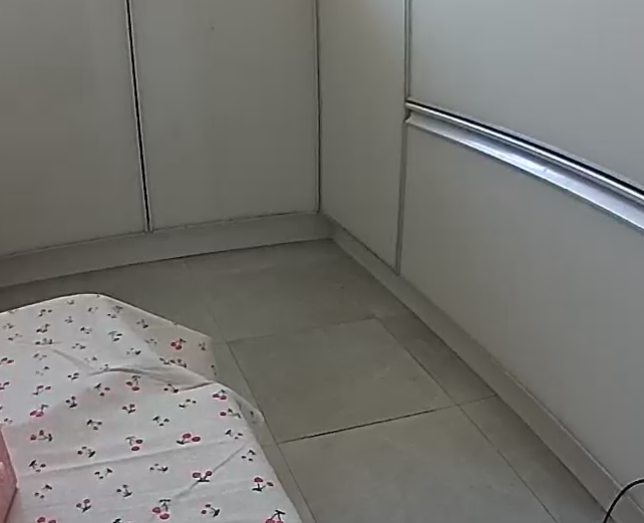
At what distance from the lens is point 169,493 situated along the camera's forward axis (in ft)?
1.288

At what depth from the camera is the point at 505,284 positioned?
87.2 cm

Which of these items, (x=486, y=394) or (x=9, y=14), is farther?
(x=9, y=14)

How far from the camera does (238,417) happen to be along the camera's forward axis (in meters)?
0.484

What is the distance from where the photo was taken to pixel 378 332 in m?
1.158

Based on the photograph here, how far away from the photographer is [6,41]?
3.582 feet

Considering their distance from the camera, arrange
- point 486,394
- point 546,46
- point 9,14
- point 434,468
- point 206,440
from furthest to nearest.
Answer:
point 9,14, point 486,394, point 434,468, point 546,46, point 206,440

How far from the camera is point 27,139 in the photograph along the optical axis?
1.182 m

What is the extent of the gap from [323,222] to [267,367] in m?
0.577

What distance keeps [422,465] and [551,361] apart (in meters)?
0.229

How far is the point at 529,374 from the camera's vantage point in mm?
834

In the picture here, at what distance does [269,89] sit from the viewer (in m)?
1.352

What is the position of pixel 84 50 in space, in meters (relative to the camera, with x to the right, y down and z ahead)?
(-0.464, -0.456, 1.166)

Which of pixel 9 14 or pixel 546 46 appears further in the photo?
pixel 9 14

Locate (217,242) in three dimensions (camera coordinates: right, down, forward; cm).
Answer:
(-24.6, -4.7, 145.4)

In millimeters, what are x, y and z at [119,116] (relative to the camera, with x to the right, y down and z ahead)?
(-414, -320, 1247)

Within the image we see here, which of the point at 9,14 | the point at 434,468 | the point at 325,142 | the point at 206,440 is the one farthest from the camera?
the point at 325,142

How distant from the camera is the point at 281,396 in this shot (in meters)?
0.957

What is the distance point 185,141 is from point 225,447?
0.995 meters

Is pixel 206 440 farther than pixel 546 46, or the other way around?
pixel 546 46

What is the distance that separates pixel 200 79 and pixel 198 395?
37.12 inches

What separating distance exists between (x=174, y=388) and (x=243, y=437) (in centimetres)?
9.3

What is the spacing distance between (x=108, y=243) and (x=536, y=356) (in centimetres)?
95.4
